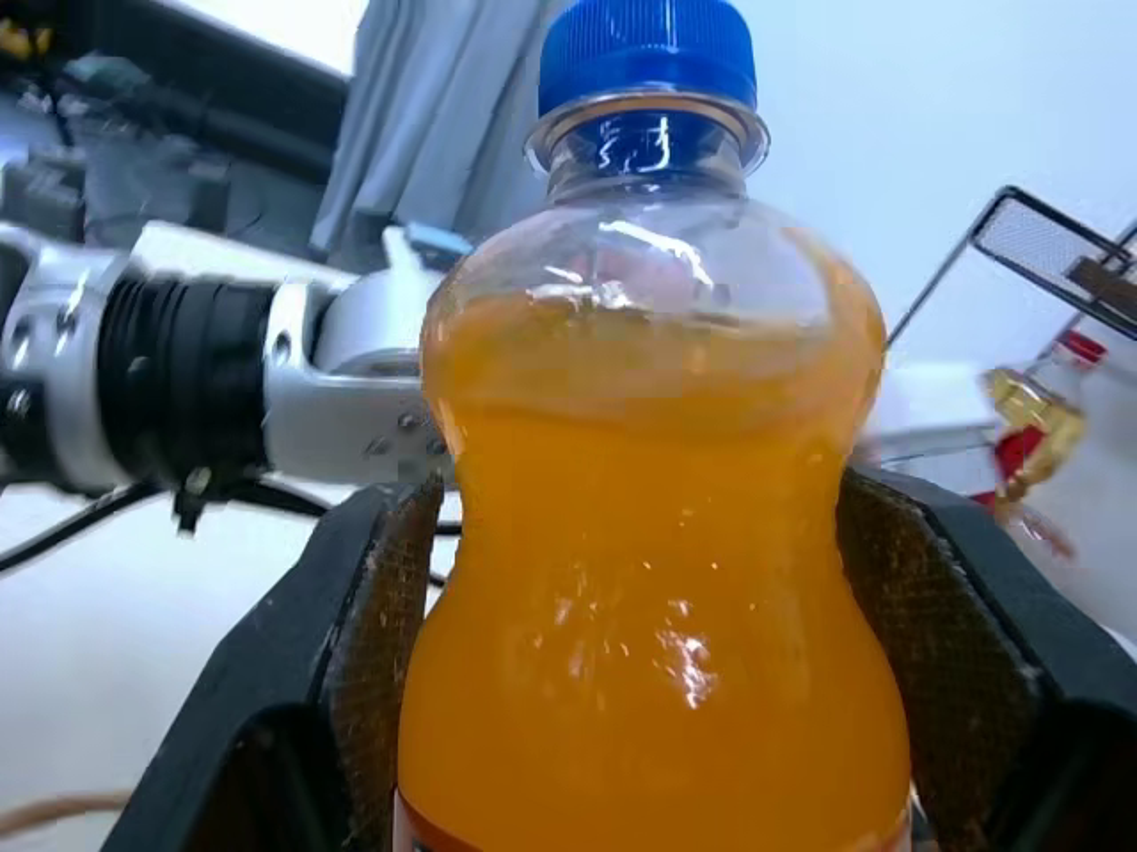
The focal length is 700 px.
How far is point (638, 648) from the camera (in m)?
0.075
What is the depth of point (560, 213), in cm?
8.6
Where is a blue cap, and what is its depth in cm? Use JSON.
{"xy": [610, 45], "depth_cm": 8.4}
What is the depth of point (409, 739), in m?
0.078
